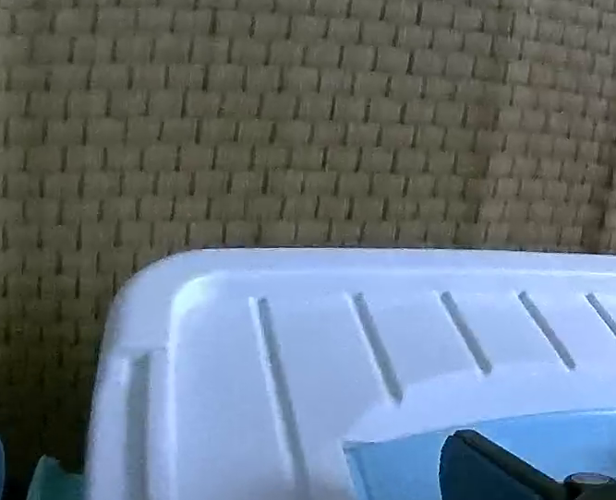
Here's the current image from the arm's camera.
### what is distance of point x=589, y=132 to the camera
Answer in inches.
Looks like 13.9 inches.

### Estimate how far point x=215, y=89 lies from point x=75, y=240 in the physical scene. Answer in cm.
Best guess: 9.2 centimetres.

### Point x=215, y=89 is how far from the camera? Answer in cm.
29.5 centimetres from the camera.

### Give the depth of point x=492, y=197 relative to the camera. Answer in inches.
Around 13.8 inches.

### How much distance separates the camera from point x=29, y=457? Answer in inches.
It's about 13.1 inches away.

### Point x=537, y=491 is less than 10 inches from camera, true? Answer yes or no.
Yes.

